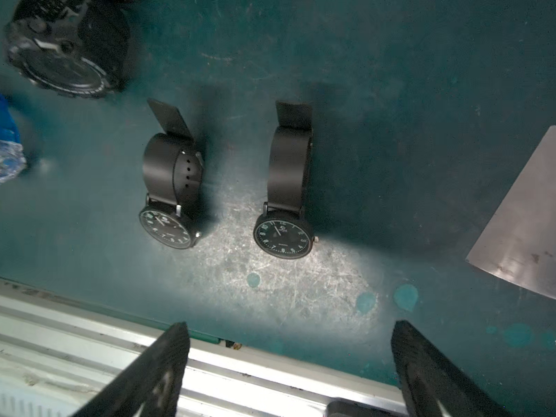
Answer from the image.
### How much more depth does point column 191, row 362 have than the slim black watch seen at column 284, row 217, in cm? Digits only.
6.9

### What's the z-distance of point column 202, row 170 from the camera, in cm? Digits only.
18.3

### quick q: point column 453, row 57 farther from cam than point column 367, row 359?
No

